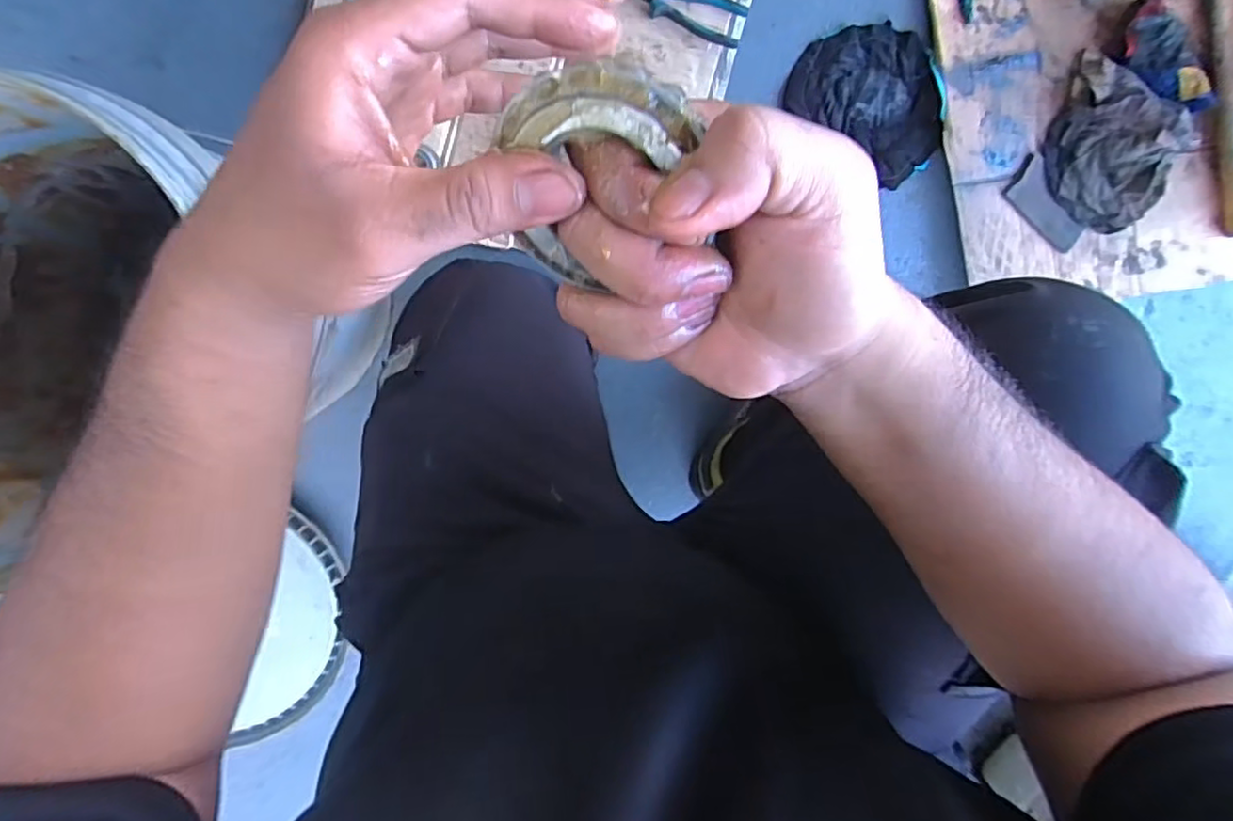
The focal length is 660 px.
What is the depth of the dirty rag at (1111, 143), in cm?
79.6
